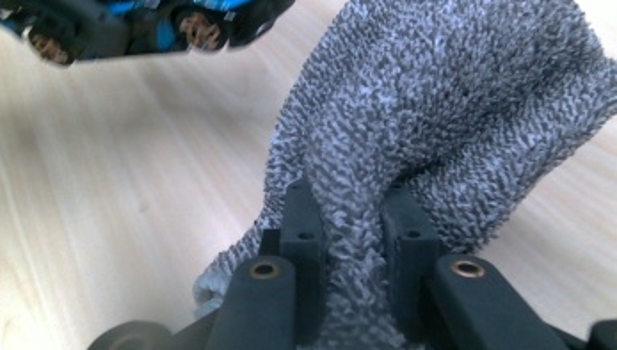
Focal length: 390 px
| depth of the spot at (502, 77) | 9 centimeters |
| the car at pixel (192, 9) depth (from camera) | 16 centimeters |
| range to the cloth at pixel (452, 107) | 9 centimeters |
